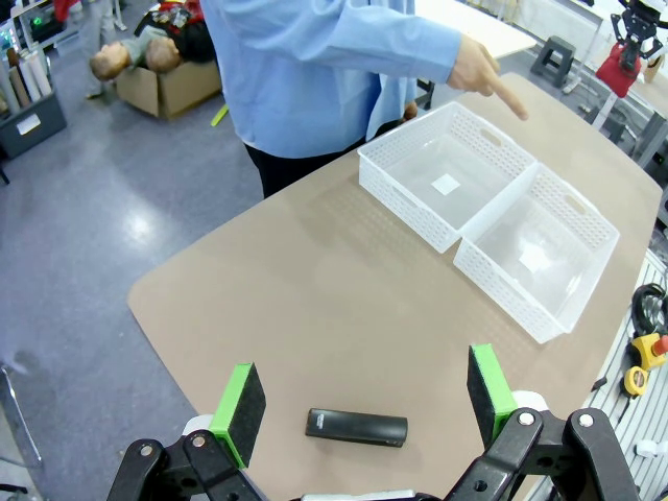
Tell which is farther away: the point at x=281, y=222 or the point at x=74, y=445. The point at x=74, y=445.
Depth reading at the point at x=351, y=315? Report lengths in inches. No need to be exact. Approx. 20 inches.
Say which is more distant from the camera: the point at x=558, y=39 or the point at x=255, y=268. The point at x=558, y=39.
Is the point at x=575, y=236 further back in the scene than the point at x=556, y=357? Yes.
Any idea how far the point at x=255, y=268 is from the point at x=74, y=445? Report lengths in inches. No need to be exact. Approx. 49 inches.
